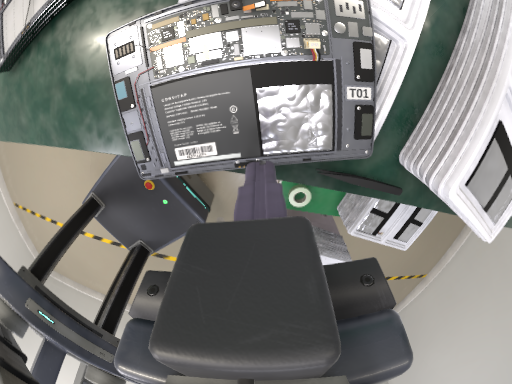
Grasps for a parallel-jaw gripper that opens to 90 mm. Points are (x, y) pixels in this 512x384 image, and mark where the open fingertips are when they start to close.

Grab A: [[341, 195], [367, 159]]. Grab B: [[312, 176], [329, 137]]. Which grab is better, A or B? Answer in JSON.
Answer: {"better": "A", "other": "off_balance"}

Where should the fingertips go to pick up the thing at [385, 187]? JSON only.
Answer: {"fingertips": [[354, 192], [366, 168]]}

